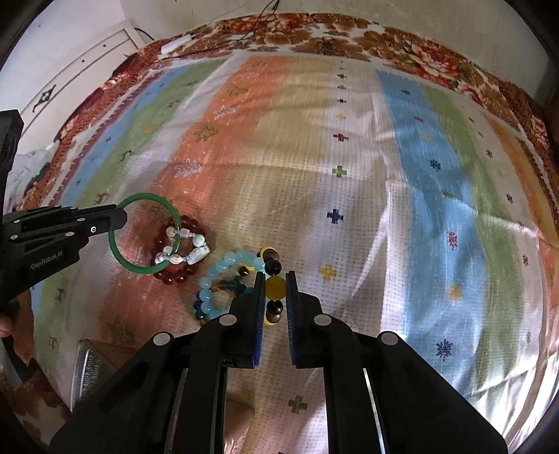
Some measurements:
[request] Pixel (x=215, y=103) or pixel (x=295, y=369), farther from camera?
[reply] Pixel (x=215, y=103).
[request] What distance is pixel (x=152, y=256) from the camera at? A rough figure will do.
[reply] 203 millimetres.
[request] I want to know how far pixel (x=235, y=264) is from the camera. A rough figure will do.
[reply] 188 millimetres.
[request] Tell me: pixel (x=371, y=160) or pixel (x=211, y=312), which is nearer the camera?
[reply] Pixel (x=211, y=312).
